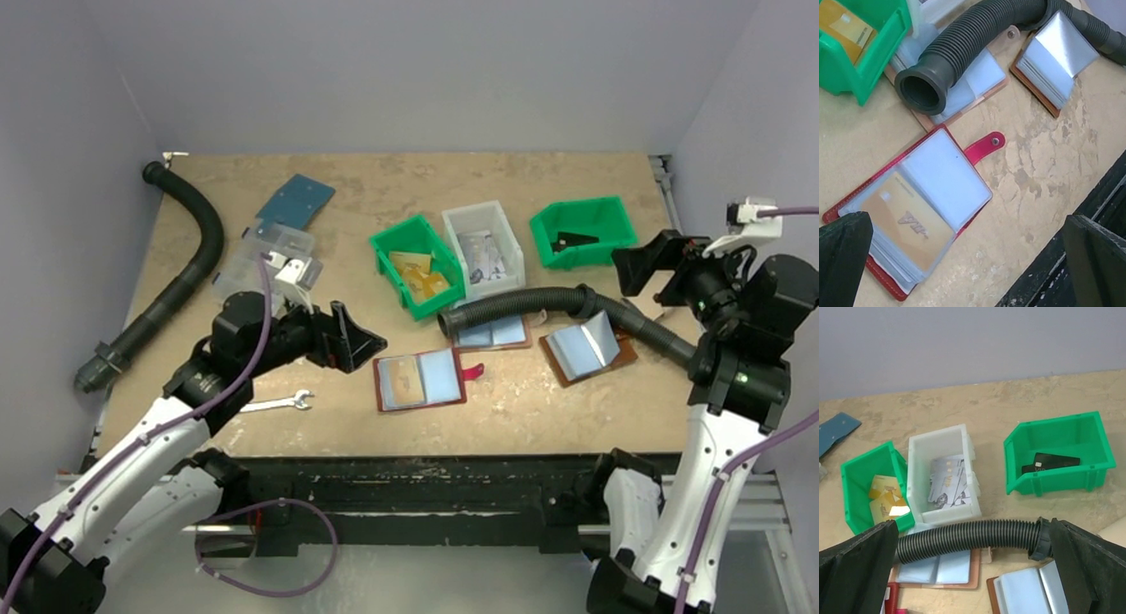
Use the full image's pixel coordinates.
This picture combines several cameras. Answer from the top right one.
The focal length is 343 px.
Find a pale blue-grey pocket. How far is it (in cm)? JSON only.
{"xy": [948, 174], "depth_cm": 35.7}
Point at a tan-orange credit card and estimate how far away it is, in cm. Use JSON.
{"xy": [905, 219], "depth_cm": 31.7}
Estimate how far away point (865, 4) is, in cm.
35.5
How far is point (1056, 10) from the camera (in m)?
0.51
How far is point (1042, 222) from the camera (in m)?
0.44
